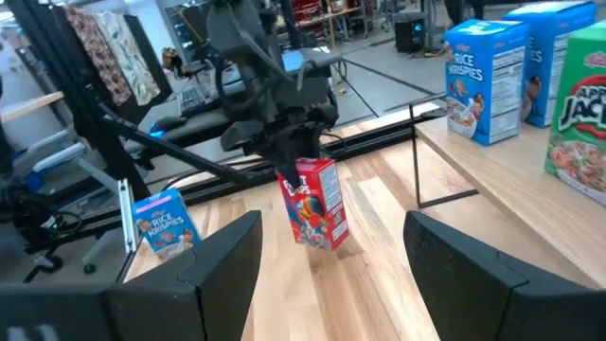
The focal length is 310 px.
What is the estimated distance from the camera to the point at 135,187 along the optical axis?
25.77 inches

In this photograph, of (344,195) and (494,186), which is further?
(344,195)

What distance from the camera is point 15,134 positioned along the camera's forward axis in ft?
8.453

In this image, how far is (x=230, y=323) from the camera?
75 mm

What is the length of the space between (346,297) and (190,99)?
43.47 inches

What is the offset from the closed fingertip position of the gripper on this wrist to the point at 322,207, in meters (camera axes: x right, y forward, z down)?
(0.010, 0.304, 0.028)

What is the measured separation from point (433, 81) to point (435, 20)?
6.117 feet

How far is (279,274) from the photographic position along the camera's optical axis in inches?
18.06

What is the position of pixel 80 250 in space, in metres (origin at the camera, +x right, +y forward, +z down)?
(-1.585, 2.102, 0.537)

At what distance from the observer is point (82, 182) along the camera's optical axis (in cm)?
176.5

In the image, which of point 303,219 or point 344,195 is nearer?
point 303,219

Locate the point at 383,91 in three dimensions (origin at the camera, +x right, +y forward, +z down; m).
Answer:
(0.911, 3.613, -0.974)

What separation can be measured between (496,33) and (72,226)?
2.872 ft

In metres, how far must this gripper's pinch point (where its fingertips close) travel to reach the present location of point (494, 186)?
0.244

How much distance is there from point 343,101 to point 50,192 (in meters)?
2.856

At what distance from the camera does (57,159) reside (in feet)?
5.232

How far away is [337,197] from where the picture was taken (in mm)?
431

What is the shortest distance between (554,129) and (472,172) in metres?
0.077

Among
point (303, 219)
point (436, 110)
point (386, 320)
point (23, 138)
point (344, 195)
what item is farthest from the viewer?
point (23, 138)

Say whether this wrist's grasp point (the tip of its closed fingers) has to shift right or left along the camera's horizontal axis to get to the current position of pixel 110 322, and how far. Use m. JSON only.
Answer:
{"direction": "left", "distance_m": 0.034}

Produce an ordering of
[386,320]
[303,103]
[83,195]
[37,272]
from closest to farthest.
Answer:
[386,320] → [303,103] → [83,195] → [37,272]

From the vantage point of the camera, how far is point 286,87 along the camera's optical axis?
39.3 centimetres

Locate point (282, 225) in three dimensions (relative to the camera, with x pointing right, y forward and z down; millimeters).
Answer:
(-45, 556, 95)

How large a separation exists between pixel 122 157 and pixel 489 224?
2.237 feet

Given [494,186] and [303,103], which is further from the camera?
[303,103]

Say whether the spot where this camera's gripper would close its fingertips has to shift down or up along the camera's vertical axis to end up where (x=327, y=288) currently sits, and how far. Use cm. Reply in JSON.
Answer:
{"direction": "down", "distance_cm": 13.8}

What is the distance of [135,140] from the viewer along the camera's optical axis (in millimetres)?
608
